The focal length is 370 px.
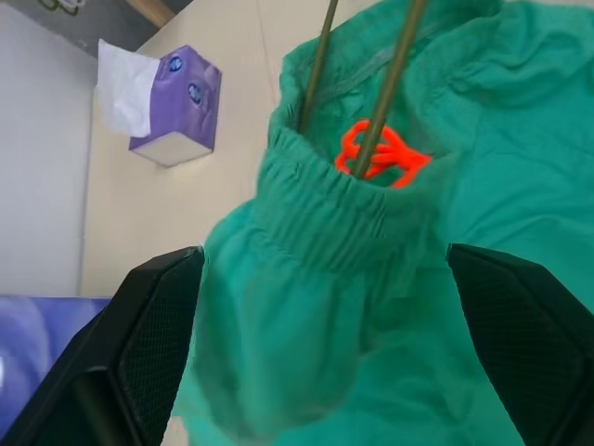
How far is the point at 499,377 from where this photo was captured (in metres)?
0.080

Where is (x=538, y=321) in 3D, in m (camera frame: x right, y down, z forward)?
(0.045, 0.018, 0.067)

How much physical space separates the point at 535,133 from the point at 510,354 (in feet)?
0.667

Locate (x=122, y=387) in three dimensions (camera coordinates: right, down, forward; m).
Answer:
(-0.028, 0.026, 0.059)

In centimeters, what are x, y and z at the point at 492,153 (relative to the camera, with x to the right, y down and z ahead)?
(12.9, -4.7, 23.6)

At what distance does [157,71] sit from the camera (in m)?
0.451

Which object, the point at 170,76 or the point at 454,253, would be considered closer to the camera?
the point at 454,253

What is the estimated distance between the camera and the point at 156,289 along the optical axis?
72 millimetres

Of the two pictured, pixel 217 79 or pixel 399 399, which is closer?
pixel 399 399

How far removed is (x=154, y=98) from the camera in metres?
0.435

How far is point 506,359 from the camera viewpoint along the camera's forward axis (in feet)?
0.253

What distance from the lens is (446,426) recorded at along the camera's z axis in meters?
0.201

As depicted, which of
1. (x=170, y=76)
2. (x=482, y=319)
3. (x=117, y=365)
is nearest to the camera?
(x=117, y=365)

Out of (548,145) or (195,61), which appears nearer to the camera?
(548,145)

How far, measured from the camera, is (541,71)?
218mm

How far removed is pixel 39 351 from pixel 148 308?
38.2 cm

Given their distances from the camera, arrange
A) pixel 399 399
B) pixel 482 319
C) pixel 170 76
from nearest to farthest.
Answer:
1. pixel 482 319
2. pixel 399 399
3. pixel 170 76

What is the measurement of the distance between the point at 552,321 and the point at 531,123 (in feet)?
0.693

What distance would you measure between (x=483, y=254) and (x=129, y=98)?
45.2 centimetres

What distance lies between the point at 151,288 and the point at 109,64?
45.5 cm

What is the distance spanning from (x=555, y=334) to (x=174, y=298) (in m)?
0.075

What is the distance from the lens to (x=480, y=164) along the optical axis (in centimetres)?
23.8

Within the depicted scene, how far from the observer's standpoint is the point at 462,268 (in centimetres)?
9.8
